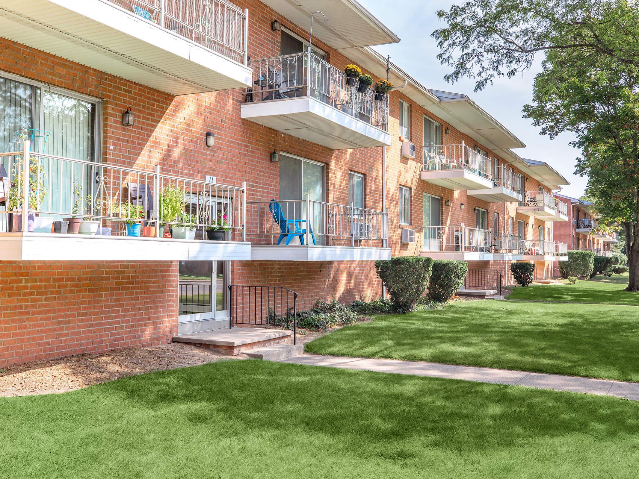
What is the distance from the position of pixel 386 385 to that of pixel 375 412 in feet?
4.28

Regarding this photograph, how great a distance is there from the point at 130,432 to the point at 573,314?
43.3 ft

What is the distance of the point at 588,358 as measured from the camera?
927 centimetres

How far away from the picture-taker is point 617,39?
11925 millimetres

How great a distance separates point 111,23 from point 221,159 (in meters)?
4.12

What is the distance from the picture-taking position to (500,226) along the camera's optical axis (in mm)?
30413

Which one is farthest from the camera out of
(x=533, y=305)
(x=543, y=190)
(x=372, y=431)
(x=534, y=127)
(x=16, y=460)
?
(x=543, y=190)

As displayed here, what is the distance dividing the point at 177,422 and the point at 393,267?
992 centimetres

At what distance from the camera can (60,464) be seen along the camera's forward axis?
4.35 meters

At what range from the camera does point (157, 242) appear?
7.67 m

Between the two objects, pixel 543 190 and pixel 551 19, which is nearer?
pixel 551 19

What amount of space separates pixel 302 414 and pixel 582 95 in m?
20.4

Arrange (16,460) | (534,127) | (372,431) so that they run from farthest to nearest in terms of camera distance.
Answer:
(534,127)
(372,431)
(16,460)

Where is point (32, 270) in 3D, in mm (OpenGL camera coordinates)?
(-3888, -416, -7359)

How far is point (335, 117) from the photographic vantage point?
1222cm

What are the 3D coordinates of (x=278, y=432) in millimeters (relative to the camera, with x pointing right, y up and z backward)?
(-396, -1861, -5252)

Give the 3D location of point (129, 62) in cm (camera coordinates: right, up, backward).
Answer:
(-289, 269, -827)

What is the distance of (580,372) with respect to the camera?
836 centimetres

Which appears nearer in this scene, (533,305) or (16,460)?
(16,460)

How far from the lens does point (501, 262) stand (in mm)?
29928

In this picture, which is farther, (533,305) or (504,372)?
(533,305)

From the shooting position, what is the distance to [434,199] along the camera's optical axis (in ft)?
73.0

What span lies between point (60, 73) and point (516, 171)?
31.6 m
